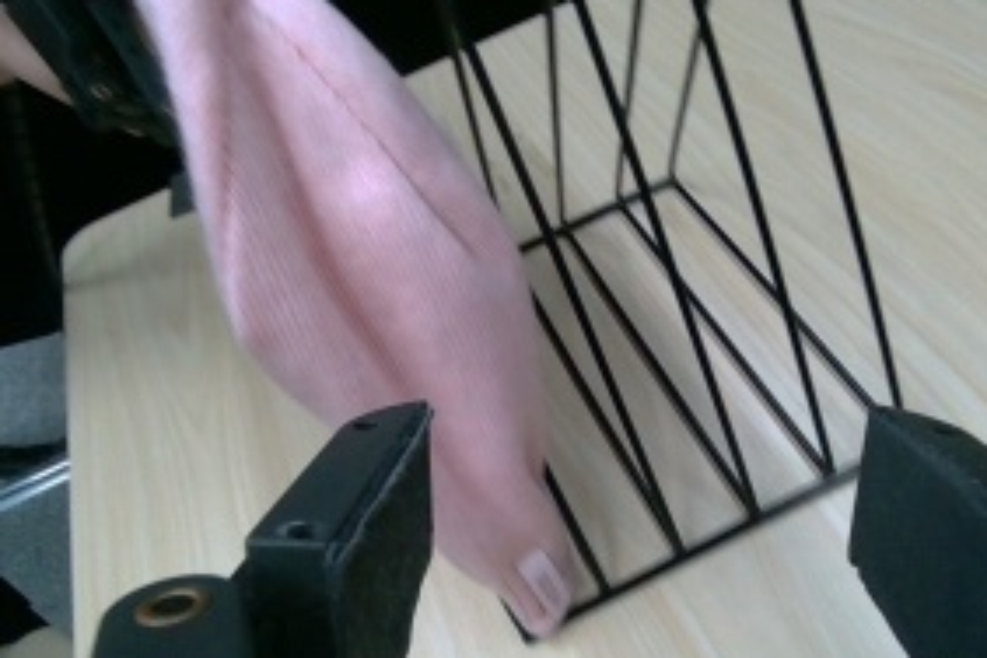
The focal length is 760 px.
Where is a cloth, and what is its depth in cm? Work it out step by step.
Pixel: (337, 243)
Edges: (240, 336), (519, 256)
Size in the image = √((519 - 240)² + (336 - 256)²) = 290 px
Real size ≈ 7.3 cm
Distance from the camera = focal length · real size / size in the image = 760 · 7.3 / 290 = 19.1 cm
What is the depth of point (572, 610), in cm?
27.4
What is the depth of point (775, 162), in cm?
38.6
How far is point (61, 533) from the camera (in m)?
1.16
